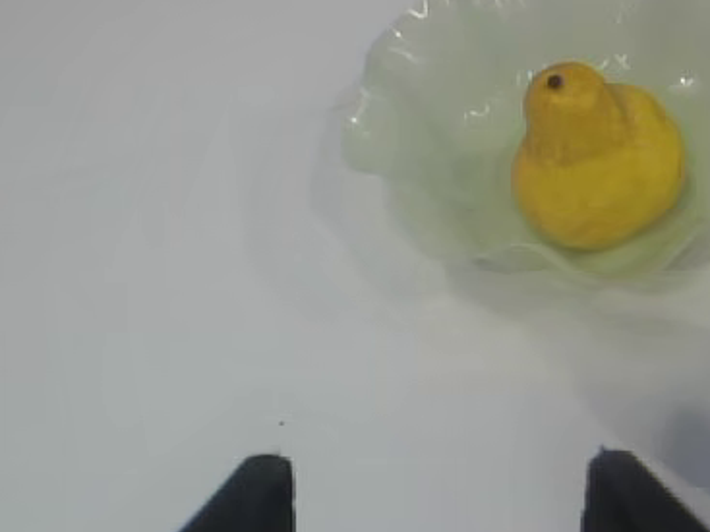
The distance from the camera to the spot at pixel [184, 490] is 0.396 m.
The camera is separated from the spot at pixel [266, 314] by 0.444 m.
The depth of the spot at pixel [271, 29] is 0.583 m.
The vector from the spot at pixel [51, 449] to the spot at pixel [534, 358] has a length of 0.212 m.
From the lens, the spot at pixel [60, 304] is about 0.476 m away.
